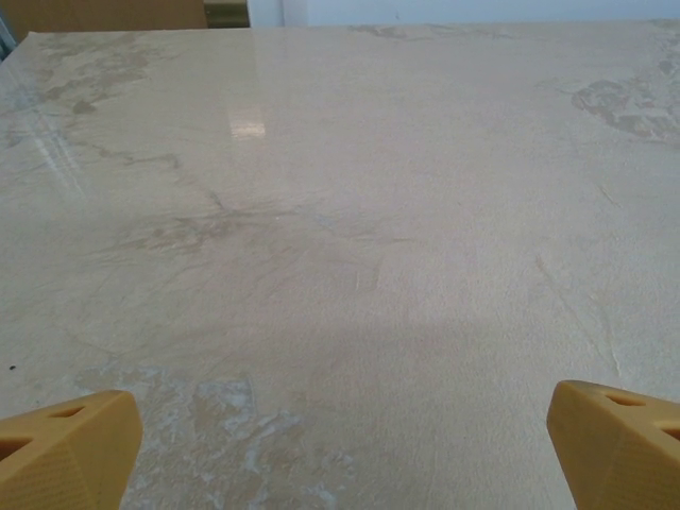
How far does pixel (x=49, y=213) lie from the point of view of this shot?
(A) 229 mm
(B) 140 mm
(A)
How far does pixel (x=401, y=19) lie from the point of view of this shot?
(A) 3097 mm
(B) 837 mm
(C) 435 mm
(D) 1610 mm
(C)
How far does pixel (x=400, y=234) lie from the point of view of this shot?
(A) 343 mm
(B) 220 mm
(B)
